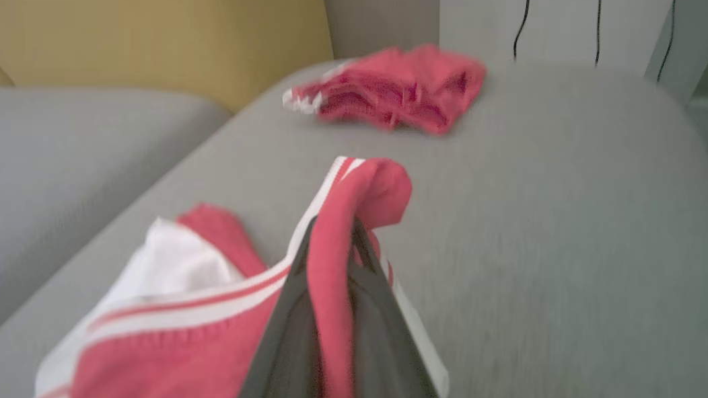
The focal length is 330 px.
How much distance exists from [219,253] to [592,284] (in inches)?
8.61

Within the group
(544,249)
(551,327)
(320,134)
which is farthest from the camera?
(320,134)

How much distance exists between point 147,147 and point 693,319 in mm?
589

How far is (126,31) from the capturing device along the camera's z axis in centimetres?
62.7

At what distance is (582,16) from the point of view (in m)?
0.807

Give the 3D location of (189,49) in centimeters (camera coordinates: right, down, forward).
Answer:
(-30.7, -28.0, 59.1)

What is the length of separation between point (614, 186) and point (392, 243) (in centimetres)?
17.0

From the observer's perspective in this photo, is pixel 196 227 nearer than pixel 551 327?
No

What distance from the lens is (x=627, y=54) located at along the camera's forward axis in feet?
2.683

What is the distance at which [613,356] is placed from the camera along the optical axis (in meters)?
0.165

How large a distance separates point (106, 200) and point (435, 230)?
428 millimetres

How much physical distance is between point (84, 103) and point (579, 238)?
0.815m

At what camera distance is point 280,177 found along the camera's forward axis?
0.298 meters

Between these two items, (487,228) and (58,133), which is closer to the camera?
(487,228)

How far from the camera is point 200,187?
1.007ft

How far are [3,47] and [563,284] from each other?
148.2 centimetres

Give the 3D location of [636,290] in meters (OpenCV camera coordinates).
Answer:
(0.159, 0.051, 0.188)

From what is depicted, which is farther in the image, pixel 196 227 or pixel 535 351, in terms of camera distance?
pixel 196 227

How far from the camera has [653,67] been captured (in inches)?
31.79

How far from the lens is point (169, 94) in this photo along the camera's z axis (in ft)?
1.994

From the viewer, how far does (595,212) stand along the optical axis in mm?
231

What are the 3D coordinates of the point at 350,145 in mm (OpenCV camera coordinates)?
(-4, -52, 322)

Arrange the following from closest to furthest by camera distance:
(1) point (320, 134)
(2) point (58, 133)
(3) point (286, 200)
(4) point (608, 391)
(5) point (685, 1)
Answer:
(4) point (608, 391), (3) point (286, 200), (1) point (320, 134), (2) point (58, 133), (5) point (685, 1)
